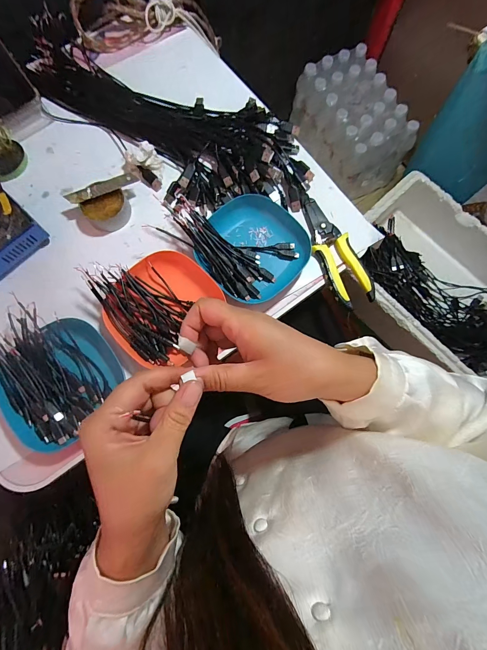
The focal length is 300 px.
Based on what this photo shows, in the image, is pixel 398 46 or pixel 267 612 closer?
pixel 267 612

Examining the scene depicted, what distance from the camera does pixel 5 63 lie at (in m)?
0.427

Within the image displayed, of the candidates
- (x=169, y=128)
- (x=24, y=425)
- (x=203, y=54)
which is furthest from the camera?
(x=203, y=54)

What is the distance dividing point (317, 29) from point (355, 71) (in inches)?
5.81

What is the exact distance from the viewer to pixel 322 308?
1.545 feet

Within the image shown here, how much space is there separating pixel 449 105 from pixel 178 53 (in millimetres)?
503

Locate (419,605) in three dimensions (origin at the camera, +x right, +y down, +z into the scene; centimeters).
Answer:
(9.3, 14.8, 16.0)

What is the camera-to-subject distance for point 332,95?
835 mm

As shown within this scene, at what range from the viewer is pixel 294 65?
881mm

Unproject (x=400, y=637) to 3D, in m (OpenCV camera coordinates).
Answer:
(0.082, 0.163, 0.158)

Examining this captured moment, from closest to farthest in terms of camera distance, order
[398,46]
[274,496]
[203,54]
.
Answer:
1. [274,496]
2. [203,54]
3. [398,46]

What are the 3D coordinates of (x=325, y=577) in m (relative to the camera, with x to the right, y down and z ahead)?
(0.054, 0.167, 0.201)

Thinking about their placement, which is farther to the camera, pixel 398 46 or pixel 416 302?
pixel 398 46

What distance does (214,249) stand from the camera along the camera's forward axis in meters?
0.405

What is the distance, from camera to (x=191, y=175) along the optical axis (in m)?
0.442

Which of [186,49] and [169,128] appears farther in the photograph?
[186,49]

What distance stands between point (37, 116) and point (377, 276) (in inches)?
24.96

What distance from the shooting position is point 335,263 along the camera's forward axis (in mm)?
432

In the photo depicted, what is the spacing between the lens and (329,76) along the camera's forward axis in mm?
853

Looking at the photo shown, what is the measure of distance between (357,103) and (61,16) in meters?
0.729

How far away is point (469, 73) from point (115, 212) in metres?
0.639

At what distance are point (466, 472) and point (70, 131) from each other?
0.639m

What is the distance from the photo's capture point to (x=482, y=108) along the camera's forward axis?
531 mm
